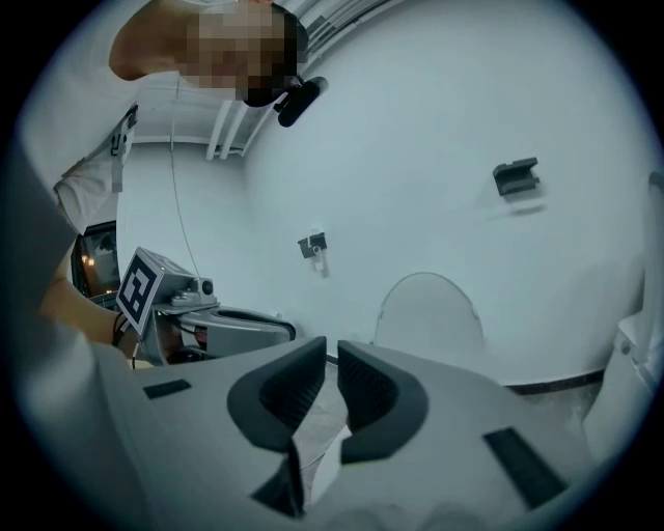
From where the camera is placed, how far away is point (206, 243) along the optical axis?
54.77 inches

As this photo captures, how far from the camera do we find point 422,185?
58.4 cm

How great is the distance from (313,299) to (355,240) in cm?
62.5

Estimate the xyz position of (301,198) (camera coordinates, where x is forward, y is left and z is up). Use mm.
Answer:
(1107, 238, 468)

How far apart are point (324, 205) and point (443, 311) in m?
0.864

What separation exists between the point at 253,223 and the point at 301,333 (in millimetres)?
1380

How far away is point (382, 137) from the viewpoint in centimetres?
63.9

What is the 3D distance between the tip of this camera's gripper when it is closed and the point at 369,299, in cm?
82.4

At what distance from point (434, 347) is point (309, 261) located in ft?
3.164

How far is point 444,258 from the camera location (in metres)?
0.585

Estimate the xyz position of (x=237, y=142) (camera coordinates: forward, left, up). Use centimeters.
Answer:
(155.6, 126.0, 155.7)

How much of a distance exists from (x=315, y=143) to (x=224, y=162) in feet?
5.112

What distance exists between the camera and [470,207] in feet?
1.568

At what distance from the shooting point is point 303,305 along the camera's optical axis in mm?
1355

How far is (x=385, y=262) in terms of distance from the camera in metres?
0.778

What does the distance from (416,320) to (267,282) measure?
5.580ft

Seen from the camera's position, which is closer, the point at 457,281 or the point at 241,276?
the point at 457,281

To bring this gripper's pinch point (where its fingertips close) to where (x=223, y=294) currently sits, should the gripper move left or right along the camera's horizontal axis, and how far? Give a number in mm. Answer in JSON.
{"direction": "left", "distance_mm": 1148}

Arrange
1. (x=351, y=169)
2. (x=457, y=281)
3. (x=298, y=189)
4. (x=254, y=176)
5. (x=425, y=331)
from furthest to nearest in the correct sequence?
(x=254, y=176) → (x=298, y=189) → (x=351, y=169) → (x=457, y=281) → (x=425, y=331)

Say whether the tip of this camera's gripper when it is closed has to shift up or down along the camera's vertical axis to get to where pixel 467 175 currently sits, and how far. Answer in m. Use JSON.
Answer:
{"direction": "up", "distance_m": 0.390}

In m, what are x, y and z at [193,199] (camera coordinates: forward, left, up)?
(1.322, 1.556, 0.685)

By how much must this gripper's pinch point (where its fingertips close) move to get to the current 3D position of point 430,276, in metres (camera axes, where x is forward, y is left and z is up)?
(0.305, -0.290, 0.008)

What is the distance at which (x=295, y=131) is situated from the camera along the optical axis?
3.347ft

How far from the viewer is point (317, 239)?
1.002 m

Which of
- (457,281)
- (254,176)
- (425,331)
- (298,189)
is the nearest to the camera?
(425,331)

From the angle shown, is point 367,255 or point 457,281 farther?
point 367,255

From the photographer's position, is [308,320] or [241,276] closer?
[308,320]
